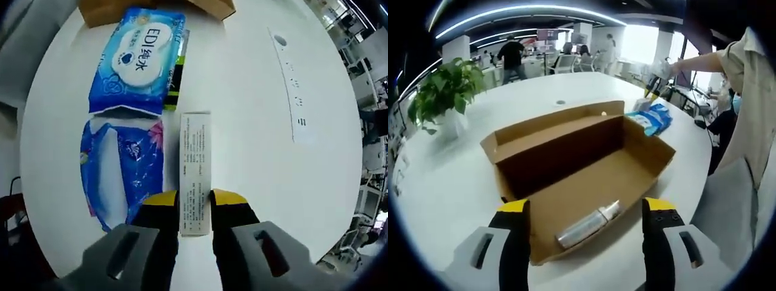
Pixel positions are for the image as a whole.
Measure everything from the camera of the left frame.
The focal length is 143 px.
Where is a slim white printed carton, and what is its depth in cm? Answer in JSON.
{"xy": [196, 161], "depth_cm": 12.7}
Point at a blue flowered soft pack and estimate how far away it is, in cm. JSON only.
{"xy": [122, 164], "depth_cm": 11.3}
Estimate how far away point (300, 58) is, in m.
0.266
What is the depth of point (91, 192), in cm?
9.8
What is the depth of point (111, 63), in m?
0.154
